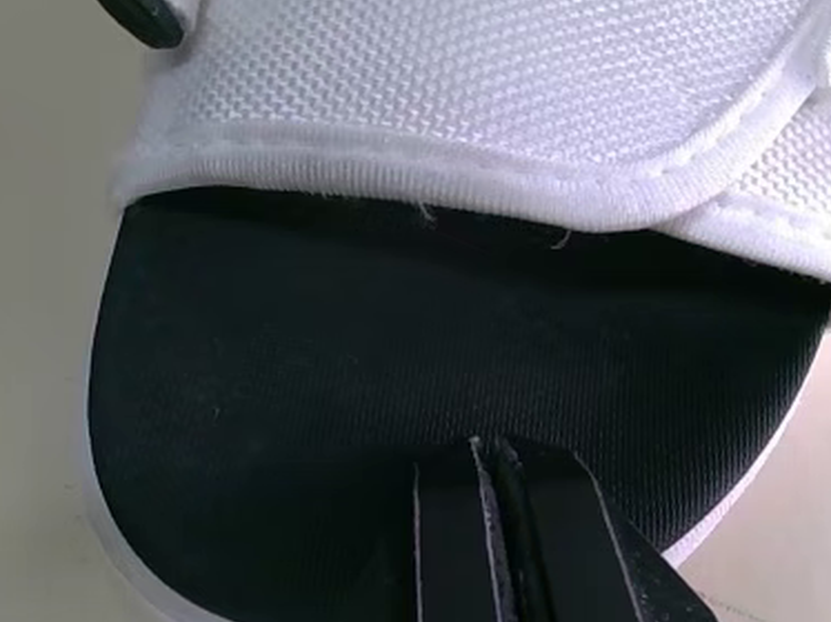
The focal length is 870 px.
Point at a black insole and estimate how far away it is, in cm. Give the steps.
Position in the image: (294, 343)
Edges: (91, 391), (748, 467)
Size in the image = √((748 - 91)² + (467 - 391)²) = 661 px
True size ≈ 7.7 cm
Depth = focal length · true size / size in the image = 870 · 7.7 / 661 = 10.1 cm
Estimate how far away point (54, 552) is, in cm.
10.8
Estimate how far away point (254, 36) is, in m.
0.094
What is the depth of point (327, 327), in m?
0.101
